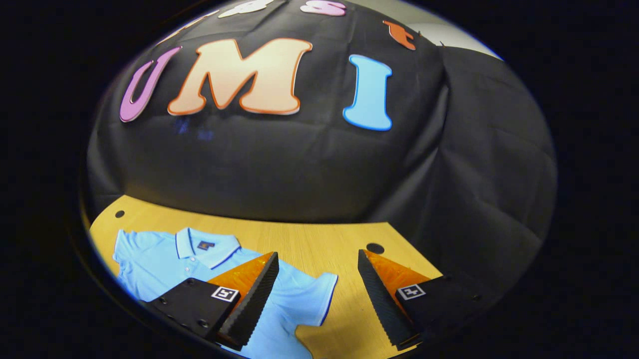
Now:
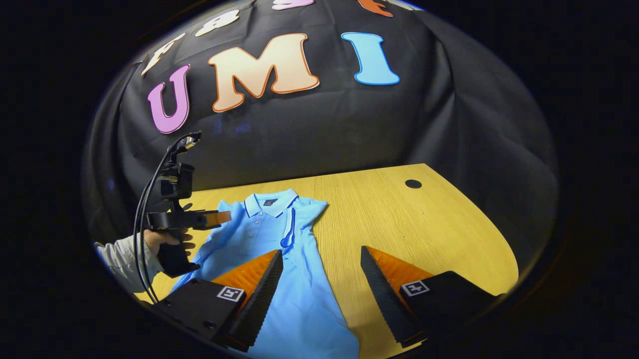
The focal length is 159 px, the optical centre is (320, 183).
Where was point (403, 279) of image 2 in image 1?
on the gripper
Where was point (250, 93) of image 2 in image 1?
[214, 100]
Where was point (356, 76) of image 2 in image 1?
[345, 110]
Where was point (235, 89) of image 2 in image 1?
[200, 91]
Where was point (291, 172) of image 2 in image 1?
[234, 211]
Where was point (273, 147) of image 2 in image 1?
[219, 177]
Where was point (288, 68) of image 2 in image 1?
[271, 80]
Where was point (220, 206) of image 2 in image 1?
[147, 233]
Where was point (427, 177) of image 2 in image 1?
[390, 241]
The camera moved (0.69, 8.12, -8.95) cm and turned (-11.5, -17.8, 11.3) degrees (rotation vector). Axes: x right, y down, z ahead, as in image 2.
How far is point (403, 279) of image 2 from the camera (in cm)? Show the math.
Match in image 1: it moves with the camera, so can't triangulate
Estimated depth ≈ 7.6 cm
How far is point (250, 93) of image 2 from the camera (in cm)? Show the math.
Match in image 1: (214, 100)
Lens distortion: too large to triangulate
Estimated depth ≈ 38.4 cm
